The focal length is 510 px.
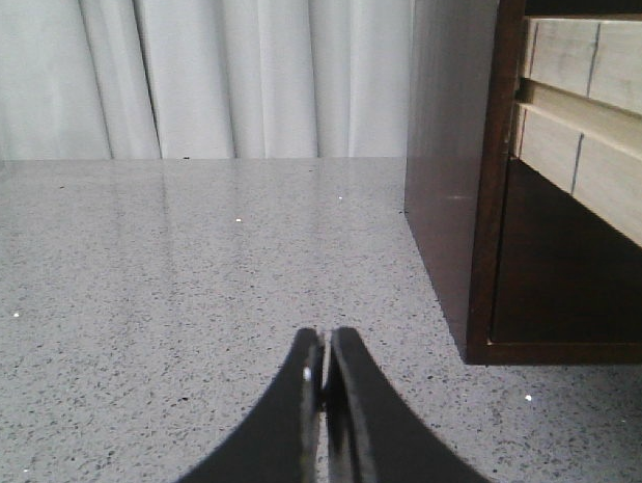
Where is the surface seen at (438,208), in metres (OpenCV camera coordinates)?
(0.080, -0.023, 0.347)

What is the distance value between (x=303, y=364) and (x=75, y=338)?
0.27 meters

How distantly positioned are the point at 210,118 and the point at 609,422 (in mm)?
622

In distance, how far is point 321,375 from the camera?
0.09 m

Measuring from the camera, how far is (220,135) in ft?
2.42

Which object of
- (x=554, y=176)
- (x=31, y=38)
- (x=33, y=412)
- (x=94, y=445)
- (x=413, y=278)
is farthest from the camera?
(x=31, y=38)

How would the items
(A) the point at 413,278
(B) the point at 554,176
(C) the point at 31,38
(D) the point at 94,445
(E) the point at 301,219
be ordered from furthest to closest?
1. (C) the point at 31,38
2. (E) the point at 301,219
3. (A) the point at 413,278
4. (D) the point at 94,445
5. (B) the point at 554,176

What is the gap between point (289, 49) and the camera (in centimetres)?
69.1

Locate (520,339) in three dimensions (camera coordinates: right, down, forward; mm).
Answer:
(106, 52, 276)

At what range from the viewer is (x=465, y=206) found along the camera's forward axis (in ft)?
0.89

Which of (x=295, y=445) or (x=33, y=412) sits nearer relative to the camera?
(x=295, y=445)

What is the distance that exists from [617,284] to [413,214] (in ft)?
0.71

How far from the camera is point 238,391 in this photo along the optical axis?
0.881ft

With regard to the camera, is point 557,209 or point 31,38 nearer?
point 557,209

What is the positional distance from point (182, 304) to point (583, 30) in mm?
281

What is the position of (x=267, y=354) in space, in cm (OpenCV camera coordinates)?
(-3.1, 6.5, 29.8)

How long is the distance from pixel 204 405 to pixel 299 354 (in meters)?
0.18

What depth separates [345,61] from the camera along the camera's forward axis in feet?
2.33

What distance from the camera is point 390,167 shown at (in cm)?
68.5

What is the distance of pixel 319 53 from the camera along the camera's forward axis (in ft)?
2.33

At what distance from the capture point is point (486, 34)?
0.23m

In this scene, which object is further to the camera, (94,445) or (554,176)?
(94,445)

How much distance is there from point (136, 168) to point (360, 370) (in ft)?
2.19
